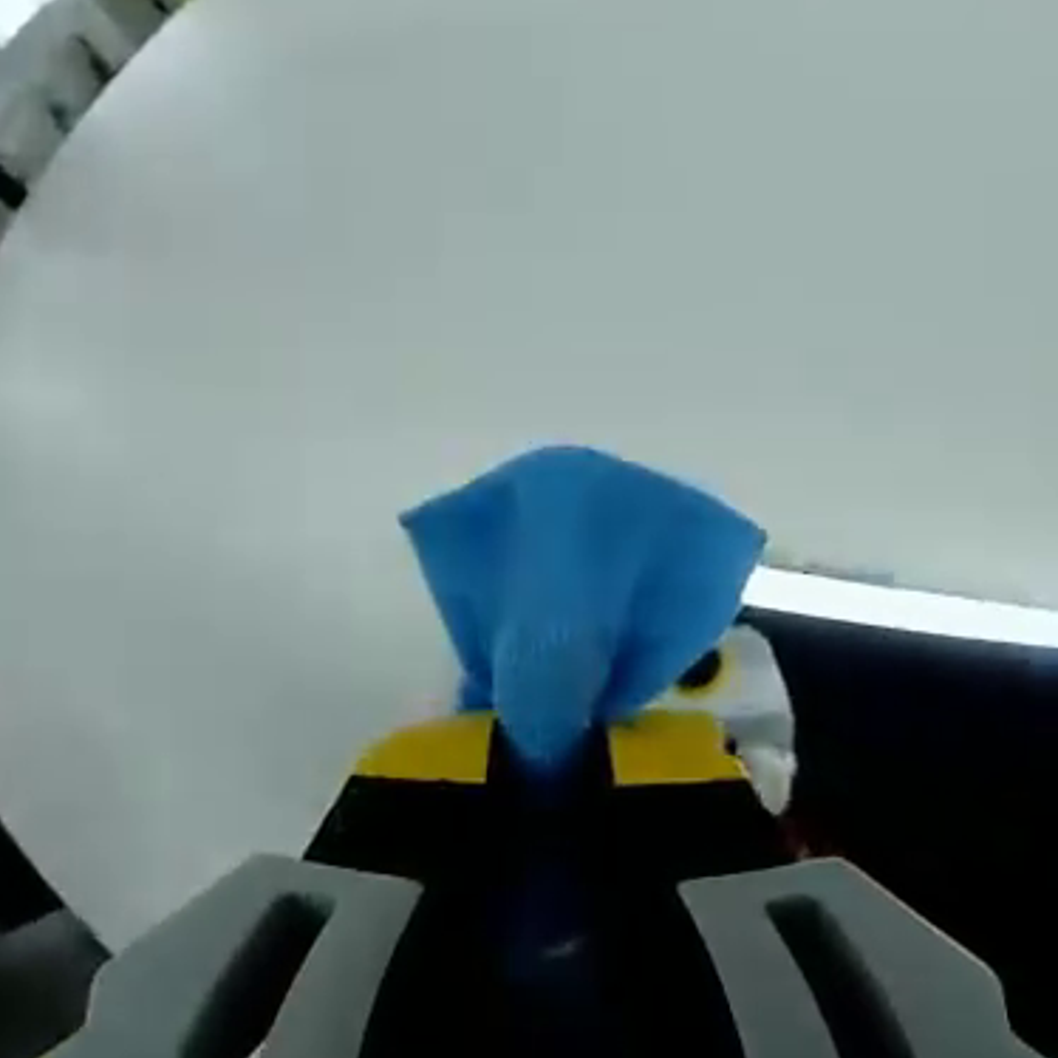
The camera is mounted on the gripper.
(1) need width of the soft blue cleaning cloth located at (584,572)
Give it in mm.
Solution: 57 mm wide.
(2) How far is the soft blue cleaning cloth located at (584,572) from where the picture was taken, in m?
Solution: I'd say 0.10 m.
